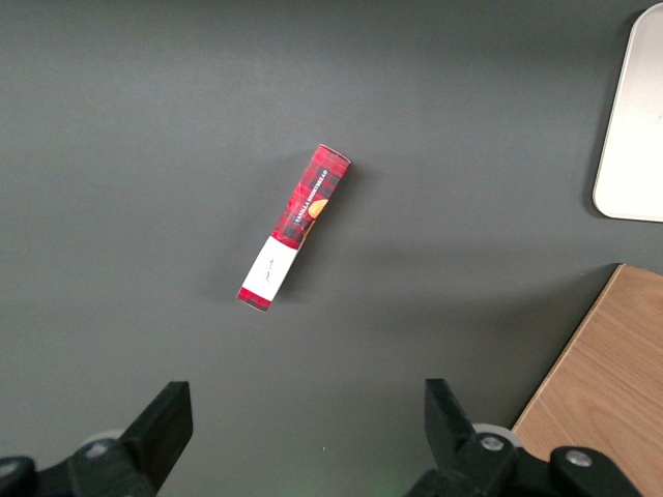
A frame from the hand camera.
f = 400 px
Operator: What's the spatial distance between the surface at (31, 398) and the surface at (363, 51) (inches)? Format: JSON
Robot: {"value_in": 28.1}
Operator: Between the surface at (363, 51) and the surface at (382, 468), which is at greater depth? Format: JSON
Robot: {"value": "surface at (382, 468)"}
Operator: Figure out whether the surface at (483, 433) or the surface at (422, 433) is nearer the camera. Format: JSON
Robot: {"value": "surface at (483, 433)"}
